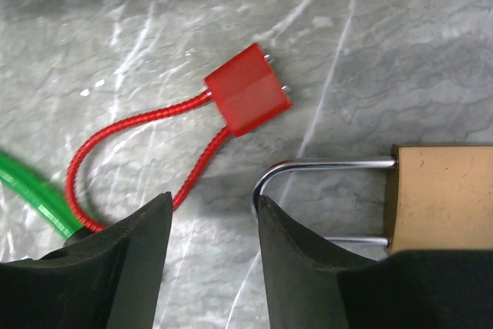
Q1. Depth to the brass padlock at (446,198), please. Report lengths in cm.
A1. 13.5 cm

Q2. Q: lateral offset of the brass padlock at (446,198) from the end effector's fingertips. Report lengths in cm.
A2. right: 10.8 cm

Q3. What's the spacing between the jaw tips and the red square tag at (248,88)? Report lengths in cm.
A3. 5.7 cm

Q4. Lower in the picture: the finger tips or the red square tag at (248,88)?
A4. the finger tips

